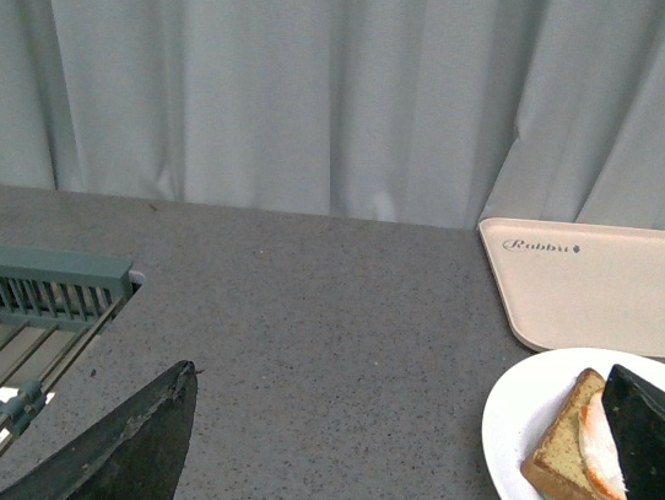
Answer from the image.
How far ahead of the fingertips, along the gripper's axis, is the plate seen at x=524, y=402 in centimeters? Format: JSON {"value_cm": 20.1}
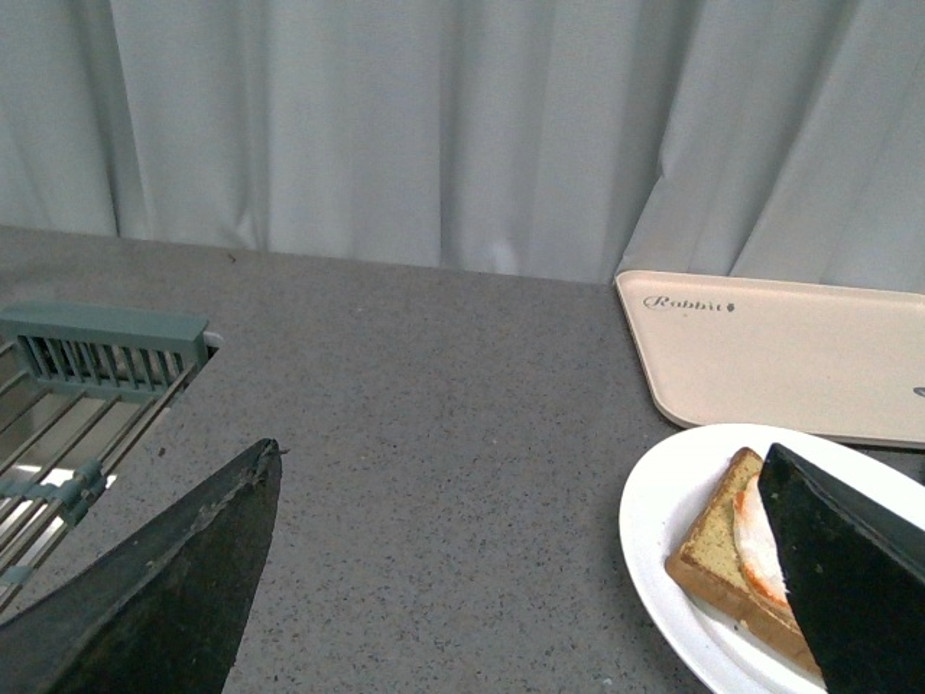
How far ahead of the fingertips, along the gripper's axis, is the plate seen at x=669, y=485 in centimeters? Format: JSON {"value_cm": 20.2}
